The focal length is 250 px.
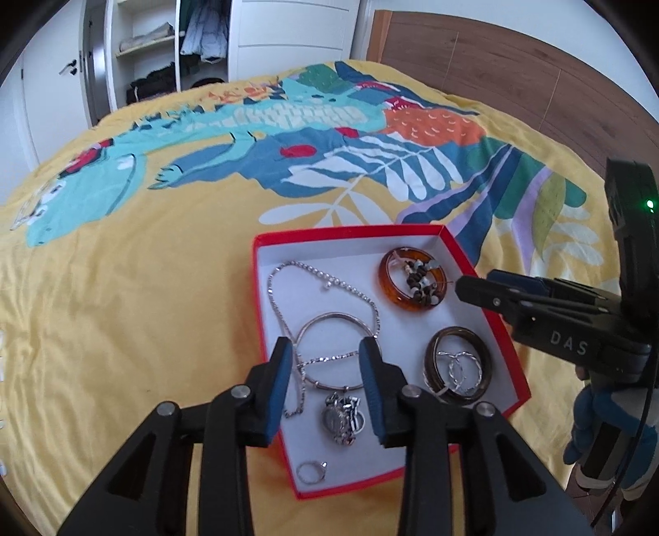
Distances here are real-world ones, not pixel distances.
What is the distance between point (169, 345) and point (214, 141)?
38.7 centimetres

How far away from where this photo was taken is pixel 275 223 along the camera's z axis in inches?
10.71

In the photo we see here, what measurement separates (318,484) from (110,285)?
0.274m

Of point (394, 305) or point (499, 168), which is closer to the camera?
point (394, 305)

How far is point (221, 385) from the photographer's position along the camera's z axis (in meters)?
0.166

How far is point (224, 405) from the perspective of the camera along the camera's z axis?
68 millimetres

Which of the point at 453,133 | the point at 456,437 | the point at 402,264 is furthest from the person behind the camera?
the point at 453,133

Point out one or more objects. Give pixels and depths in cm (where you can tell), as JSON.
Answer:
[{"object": "watch", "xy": [341, 419], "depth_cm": 15.7}, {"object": "dark bangle", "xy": [459, 365]}, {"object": "ring", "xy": [311, 473]}, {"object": "open white wardrobe", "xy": [164, 46]}, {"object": "red box", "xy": [349, 231], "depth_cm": 23.5}, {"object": "silver chain necklace", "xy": [270, 291]}]

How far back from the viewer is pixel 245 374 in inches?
6.85

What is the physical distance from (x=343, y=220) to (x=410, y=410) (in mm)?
244

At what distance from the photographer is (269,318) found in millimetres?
209

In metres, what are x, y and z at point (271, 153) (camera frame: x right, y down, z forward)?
(-0.090, -0.205, 0.374)

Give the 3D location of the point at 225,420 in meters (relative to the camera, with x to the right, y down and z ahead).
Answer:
(-0.030, 0.042, 0.062)

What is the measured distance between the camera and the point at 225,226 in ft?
0.859

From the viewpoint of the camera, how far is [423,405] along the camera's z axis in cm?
6.8

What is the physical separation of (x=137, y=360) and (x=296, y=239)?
0.183m

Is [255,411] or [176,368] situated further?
[176,368]

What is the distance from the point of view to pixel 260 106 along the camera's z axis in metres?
0.543
